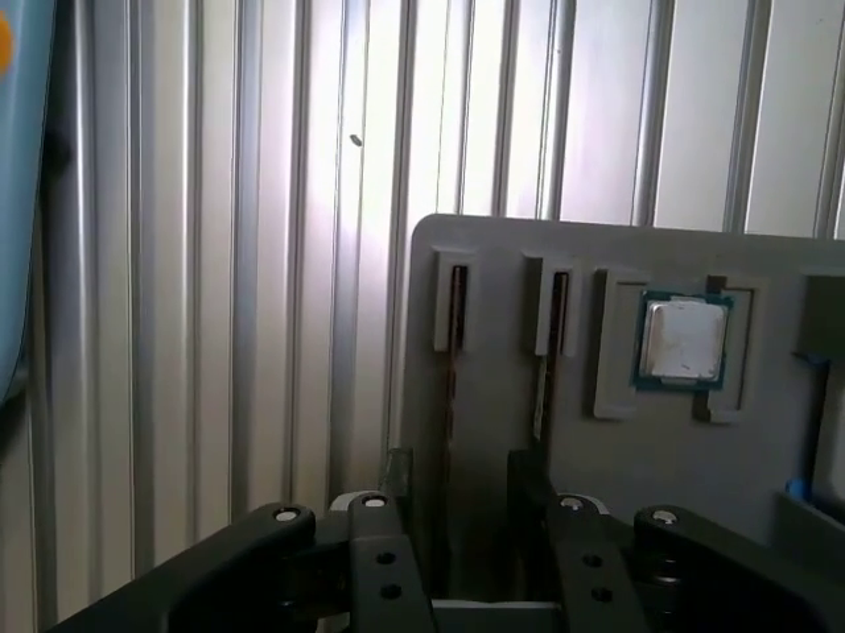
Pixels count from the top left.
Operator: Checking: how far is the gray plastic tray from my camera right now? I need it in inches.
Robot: 8.5
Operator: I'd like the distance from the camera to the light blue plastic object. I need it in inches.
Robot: 6.5
